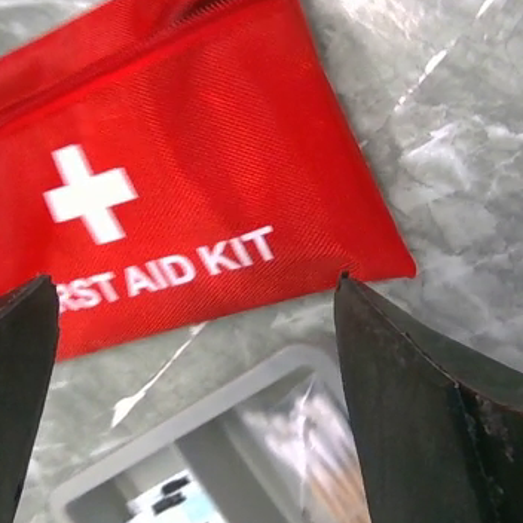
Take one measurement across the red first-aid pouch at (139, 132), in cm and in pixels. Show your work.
Physical size: about 13.2 cm
Edges: (93, 10), (210, 319)
Size in the image = sqrt((210 - 93)^2 + (319 - 10)^2) = 330 px
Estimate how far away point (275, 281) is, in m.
0.22
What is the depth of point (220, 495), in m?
0.23
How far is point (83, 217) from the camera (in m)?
0.23
